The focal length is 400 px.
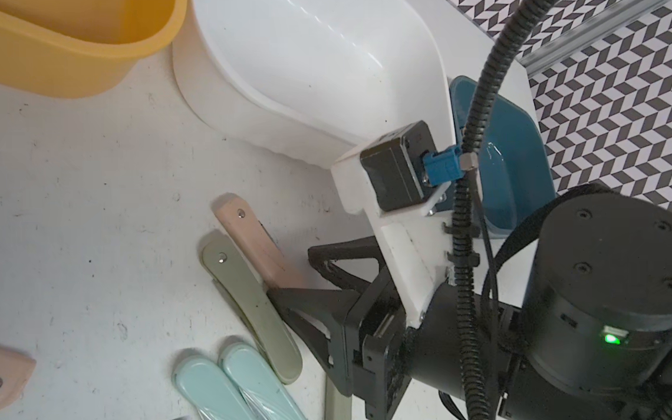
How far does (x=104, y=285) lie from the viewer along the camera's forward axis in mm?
217

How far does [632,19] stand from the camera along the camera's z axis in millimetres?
718

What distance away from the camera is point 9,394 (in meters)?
0.180

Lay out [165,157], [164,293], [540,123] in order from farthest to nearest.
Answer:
[540,123]
[165,157]
[164,293]

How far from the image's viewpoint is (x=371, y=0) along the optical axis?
37.1cm

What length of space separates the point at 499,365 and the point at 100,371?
0.200 m

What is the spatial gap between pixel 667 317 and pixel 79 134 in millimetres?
280

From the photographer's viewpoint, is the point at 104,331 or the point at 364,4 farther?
the point at 364,4

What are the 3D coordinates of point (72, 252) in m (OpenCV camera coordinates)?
(-0.134, 0.022, 0.212)

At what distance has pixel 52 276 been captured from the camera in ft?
0.669

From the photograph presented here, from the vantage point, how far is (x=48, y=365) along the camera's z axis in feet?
0.634

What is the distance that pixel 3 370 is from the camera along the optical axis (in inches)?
7.11

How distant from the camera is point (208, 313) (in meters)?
0.248

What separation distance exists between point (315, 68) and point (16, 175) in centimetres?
24.2

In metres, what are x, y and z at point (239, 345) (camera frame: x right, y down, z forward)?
(-0.059, 0.081, 0.248)

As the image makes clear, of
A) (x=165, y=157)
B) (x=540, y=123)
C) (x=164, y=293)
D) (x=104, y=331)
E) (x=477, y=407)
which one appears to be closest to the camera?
(x=477, y=407)

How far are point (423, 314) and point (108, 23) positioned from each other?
0.248 meters

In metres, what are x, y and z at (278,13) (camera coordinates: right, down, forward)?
(-0.047, -0.158, 0.355)

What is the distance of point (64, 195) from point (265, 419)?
166 millimetres

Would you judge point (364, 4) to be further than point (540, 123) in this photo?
No

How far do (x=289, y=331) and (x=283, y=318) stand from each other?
0.038 ft

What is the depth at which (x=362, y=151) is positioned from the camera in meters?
0.186

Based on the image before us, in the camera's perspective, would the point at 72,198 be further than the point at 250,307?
No
